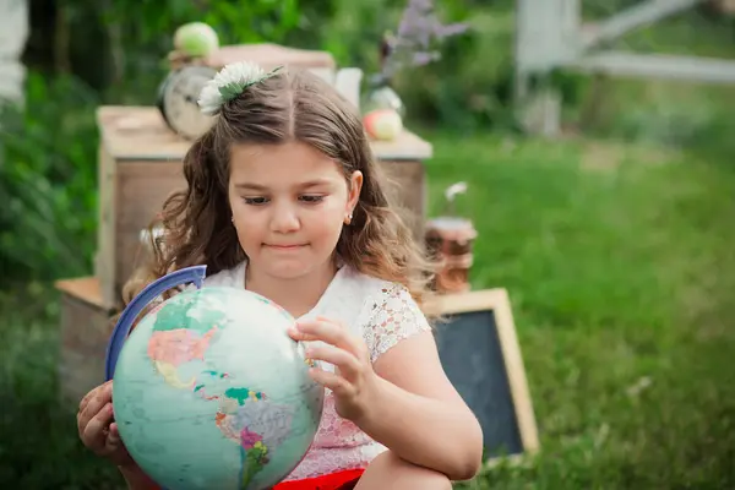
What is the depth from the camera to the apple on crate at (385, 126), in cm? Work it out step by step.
Edge pixels: (363, 124), (402, 124)
Actual size parallel to the image plane ≈ 12.2 cm
Size in pixels = 402 - 363 = 39 px
Focal length ≈ 1200 px
Distance = focal length · actual size / size in pixels = 1200 · 12.2 / 39 = 375.4 cm
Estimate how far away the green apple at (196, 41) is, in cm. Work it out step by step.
Edge pixels: (173, 39), (218, 39)
Actual size parallel to the image plane ≈ 14.3 cm
Size in pixels = 218 - 173 = 45 px
Distance = focal length · actual size / size in pixels = 1200 · 14.3 / 45 = 381.3 cm
